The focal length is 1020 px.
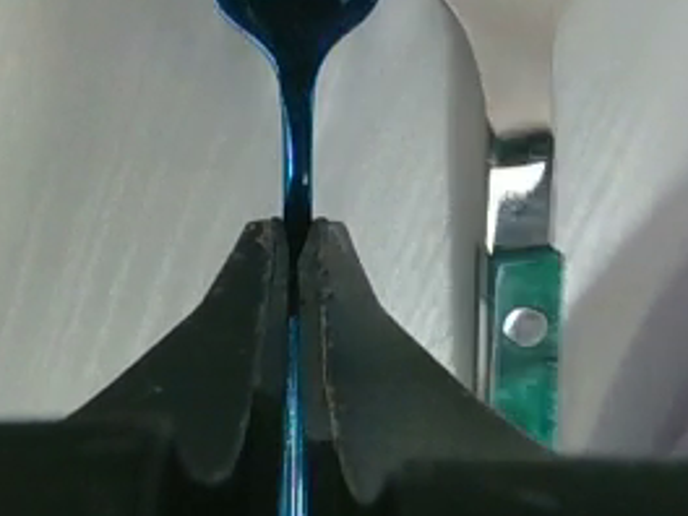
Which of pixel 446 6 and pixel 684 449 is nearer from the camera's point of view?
pixel 684 449

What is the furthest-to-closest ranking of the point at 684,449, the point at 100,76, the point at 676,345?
the point at 676,345 > the point at 100,76 > the point at 684,449

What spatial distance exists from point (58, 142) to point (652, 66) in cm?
9.8

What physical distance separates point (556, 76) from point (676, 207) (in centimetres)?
3.1

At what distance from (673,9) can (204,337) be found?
0.343 feet

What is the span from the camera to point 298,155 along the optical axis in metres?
0.143

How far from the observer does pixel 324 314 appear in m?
0.108

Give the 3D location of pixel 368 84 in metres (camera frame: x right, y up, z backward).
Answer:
(0.004, 0.028, -0.163)

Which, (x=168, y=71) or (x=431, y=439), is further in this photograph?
(x=168, y=71)

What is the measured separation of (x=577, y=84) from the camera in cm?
16.7

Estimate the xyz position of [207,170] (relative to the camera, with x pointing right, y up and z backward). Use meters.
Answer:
(-0.022, 0.014, -0.165)

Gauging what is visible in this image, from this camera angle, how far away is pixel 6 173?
16.1cm

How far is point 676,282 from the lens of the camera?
181 mm

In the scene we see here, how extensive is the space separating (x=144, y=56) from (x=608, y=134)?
3.05 inches

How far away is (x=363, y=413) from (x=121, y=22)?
3.72 inches

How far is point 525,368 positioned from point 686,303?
0.105 feet

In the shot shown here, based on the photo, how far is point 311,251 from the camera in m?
0.130

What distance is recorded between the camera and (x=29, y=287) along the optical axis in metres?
0.169

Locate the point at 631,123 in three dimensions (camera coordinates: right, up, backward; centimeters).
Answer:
(4.8, 2.3, -17.1)

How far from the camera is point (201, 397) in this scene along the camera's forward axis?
0.282 ft

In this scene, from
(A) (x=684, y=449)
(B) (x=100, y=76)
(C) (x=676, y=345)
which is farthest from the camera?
(C) (x=676, y=345)

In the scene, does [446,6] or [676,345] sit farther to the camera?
[676,345]

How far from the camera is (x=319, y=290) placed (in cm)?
11.6
